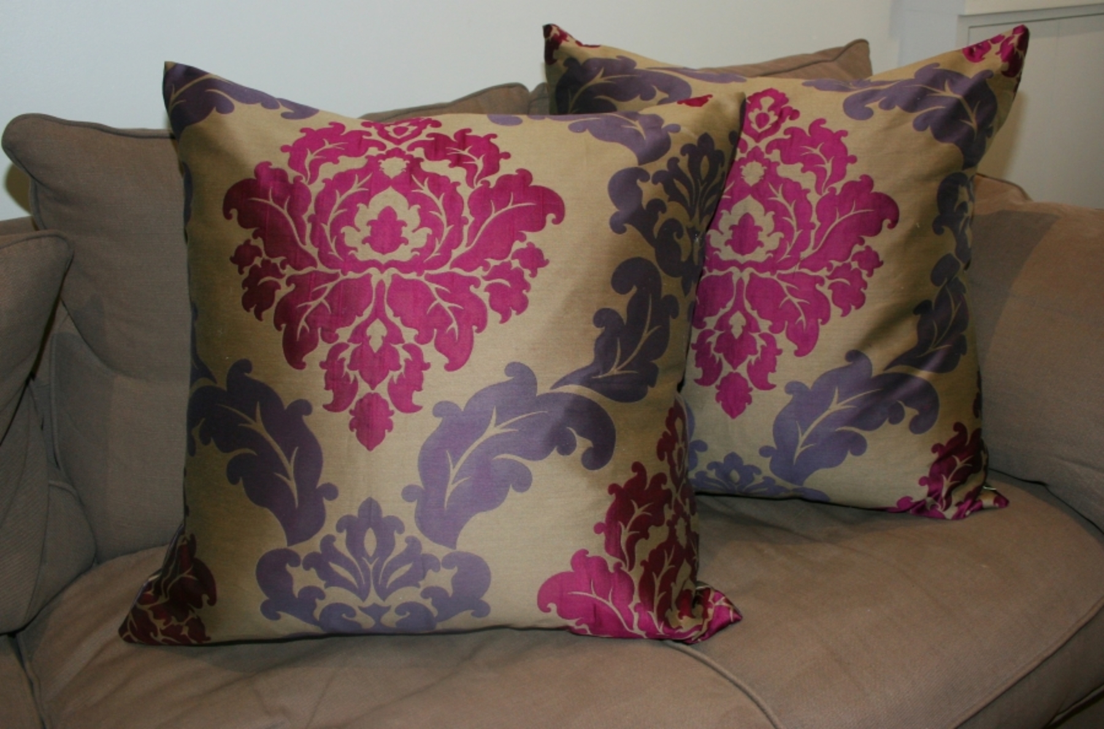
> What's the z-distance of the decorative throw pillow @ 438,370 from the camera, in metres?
1.096 m
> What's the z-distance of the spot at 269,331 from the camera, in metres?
1.120 m
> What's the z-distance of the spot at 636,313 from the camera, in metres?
1.153 m
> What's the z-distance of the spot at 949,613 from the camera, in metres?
1.199 m
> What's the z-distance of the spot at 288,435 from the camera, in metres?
1.103 m
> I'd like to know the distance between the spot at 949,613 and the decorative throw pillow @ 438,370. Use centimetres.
56.9 cm
